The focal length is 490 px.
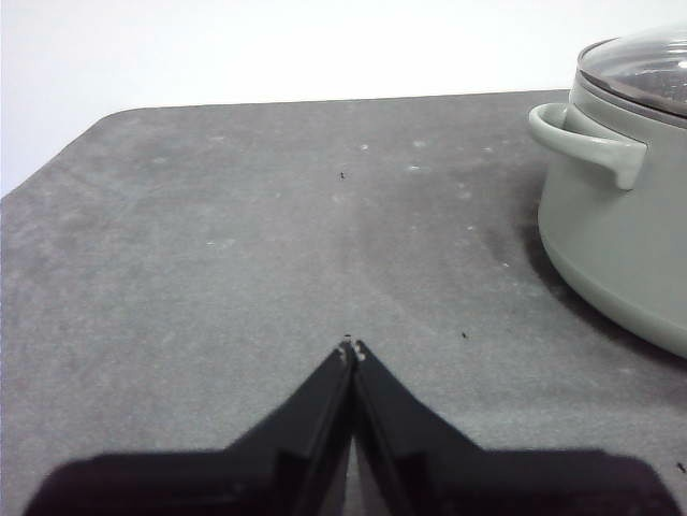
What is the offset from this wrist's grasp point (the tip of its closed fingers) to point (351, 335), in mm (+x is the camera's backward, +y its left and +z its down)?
(-177, 0, 22)

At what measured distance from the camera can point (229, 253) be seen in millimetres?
394

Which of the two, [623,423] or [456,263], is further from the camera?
[456,263]

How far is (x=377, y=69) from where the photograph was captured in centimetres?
73.2

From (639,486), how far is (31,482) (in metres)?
0.27

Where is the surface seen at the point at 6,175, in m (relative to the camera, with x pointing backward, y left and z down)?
(-0.764, 0.539, -0.130)

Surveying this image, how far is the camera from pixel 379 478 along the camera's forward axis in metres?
0.09

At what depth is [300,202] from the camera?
0.47 metres

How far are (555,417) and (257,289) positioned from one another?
0.685 feet

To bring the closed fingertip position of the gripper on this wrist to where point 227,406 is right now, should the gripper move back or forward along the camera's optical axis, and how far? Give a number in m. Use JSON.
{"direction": "forward", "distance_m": 0.132}

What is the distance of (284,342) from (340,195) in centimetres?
21.1

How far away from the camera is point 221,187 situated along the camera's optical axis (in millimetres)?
496

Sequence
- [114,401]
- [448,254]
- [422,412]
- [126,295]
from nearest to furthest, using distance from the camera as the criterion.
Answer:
[422,412]
[114,401]
[126,295]
[448,254]

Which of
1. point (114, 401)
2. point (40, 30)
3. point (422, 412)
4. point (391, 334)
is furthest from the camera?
point (40, 30)

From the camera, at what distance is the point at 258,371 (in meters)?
0.29

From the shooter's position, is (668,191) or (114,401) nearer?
(668,191)

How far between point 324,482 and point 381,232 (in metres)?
0.33

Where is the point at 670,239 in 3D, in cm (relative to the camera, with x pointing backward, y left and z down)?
(-24.3, -15.8, -1.0)

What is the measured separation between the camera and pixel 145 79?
2.335ft

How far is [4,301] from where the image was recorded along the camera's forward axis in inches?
13.66

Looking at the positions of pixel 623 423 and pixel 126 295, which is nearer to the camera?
pixel 623 423

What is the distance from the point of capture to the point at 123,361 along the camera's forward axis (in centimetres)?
29.5

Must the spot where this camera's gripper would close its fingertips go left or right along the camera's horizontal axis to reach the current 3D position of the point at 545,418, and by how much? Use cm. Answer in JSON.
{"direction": "right", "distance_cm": 10.0}

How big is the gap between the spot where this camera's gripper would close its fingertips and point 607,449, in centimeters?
17.4

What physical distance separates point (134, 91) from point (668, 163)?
706mm

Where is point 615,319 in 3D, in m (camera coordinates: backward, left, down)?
(-0.290, -0.156, 0.036)

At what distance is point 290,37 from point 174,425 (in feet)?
1.95
